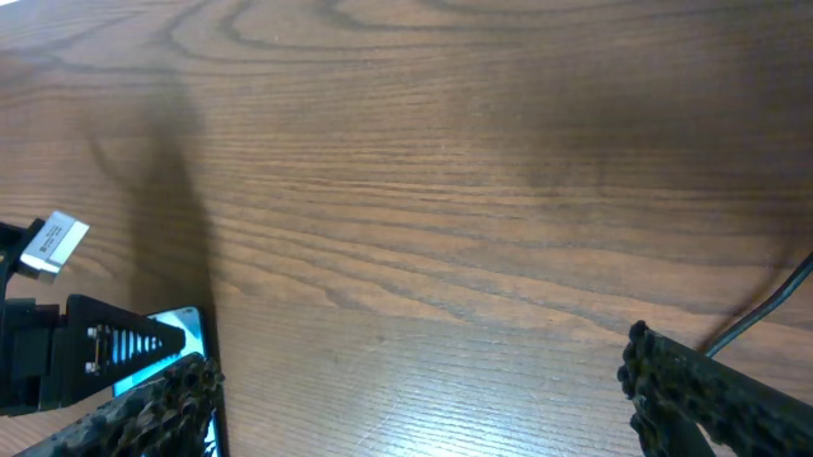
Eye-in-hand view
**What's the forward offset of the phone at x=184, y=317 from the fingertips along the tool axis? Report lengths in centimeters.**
19.6 cm

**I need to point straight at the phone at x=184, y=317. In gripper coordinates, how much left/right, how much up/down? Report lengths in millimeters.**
left 176 mm, down 132 mm

